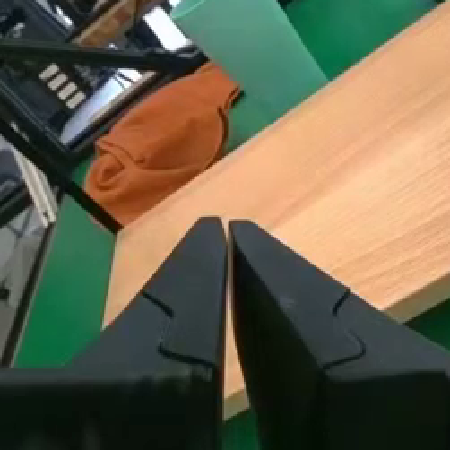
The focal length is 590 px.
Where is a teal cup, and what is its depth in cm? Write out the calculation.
Pixel: (232, 18)
Edge pixels: (219, 63), (283, 15)
Size in the image = √((283 − 219)² + (63 − 15)²) = 80 px
Physical size ≈ 6.1 cm
Depth = focal length × physical size / size in the image = 590 × 6.1 / 80 = 45.0 cm
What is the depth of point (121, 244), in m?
0.424
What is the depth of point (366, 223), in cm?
27.1
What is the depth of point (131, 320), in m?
0.067
